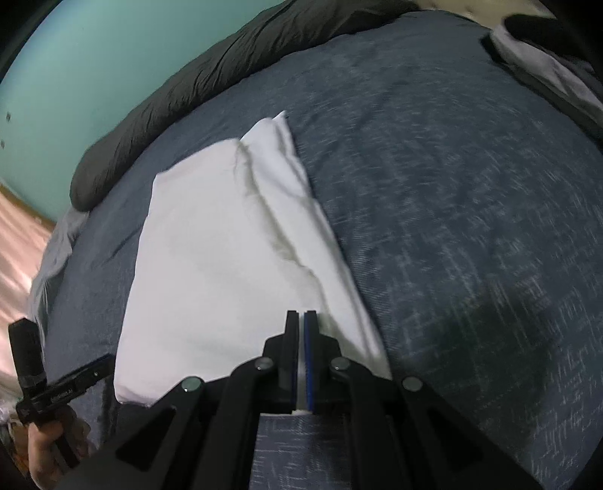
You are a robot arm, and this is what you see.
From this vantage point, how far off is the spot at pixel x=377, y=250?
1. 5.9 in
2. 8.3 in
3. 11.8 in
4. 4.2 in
1
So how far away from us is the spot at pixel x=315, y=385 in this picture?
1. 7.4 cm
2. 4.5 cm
1
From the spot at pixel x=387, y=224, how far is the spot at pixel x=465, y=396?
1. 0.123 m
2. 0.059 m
1
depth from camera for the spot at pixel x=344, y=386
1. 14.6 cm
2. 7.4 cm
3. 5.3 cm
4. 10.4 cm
2
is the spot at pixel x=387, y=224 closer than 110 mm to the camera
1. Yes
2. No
2
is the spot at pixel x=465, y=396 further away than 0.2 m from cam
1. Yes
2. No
2
